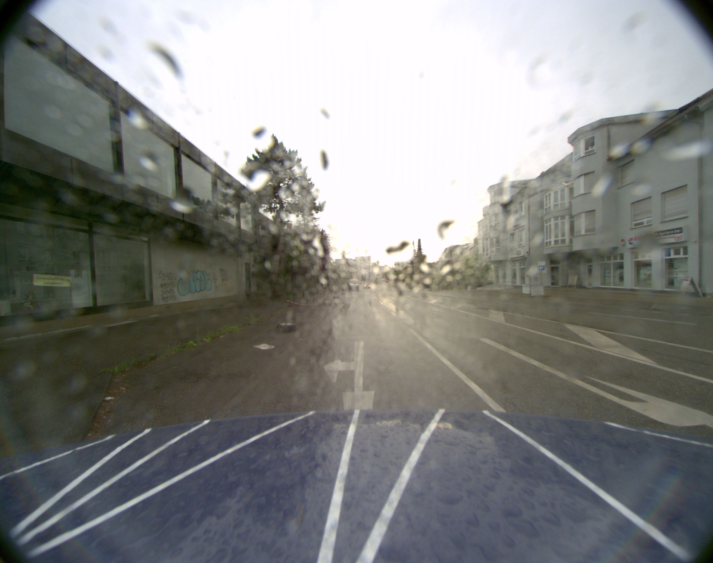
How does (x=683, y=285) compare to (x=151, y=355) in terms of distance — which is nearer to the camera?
(x=151, y=355)

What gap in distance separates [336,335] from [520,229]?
2613 centimetres

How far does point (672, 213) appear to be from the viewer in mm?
14068

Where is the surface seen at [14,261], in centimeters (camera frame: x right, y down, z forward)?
(-857, -58, 626)

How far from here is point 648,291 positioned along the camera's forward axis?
15.5 metres

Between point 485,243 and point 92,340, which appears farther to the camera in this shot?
point 485,243

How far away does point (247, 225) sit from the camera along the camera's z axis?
17.5 meters

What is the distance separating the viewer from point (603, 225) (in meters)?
17.7

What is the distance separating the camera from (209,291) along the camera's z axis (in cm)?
1378

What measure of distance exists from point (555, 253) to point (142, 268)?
29196 mm

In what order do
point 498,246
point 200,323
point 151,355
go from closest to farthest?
point 151,355 → point 200,323 → point 498,246

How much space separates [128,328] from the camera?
8212 millimetres

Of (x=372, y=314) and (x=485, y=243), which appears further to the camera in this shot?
(x=485, y=243)

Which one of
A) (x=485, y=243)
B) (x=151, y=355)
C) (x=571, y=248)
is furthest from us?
(x=485, y=243)

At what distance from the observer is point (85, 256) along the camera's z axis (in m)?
7.63

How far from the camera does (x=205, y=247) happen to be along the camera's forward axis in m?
13.7

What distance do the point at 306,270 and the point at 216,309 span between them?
9542 millimetres

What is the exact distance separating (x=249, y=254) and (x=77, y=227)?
1110 centimetres

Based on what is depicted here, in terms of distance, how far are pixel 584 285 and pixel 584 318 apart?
16.0 meters

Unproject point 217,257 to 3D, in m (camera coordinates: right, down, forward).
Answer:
(-8.24, -1.60, 14.74)

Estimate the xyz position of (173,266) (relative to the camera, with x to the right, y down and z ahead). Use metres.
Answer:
(-8.25, -0.79, 11.20)

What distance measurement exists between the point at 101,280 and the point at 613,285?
29868mm

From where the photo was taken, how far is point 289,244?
70.7 ft
